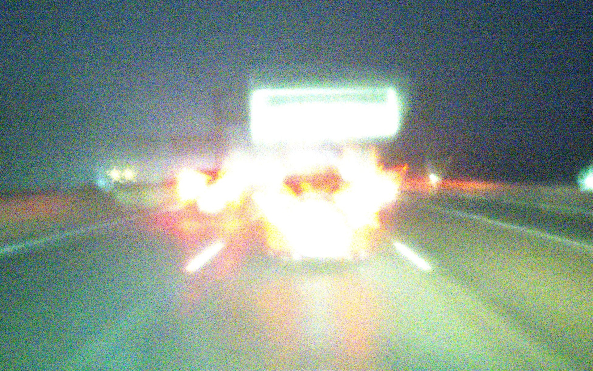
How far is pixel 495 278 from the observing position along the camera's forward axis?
51.2ft

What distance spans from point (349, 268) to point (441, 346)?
221 inches

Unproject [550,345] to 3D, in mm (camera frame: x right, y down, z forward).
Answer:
(2337, 1481, 9674)

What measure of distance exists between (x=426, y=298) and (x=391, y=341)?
3511 mm

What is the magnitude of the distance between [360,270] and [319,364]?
6552mm

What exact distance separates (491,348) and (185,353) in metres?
2.66

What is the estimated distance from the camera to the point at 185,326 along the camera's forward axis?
10.4 metres

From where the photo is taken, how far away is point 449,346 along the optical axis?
9.38 m

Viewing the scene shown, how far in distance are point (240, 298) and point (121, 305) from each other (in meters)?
1.57

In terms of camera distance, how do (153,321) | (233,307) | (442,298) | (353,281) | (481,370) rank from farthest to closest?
(353,281)
(442,298)
(233,307)
(153,321)
(481,370)

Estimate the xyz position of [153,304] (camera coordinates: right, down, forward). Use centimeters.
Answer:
(-159, 138, 1197)

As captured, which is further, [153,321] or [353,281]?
[353,281]

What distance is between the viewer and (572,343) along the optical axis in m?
9.46

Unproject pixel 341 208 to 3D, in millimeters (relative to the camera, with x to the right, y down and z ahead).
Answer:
(670, 372, 15014)

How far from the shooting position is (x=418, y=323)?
1077 centimetres

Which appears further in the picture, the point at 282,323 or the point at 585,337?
the point at 282,323

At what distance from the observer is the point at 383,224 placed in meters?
15.1

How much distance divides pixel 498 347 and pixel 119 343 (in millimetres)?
3337

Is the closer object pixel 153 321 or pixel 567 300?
pixel 153 321

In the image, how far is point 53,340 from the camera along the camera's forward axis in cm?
956

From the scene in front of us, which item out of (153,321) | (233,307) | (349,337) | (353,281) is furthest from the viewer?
(353,281)

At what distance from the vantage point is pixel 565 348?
30.4 feet

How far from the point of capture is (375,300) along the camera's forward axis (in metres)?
12.5
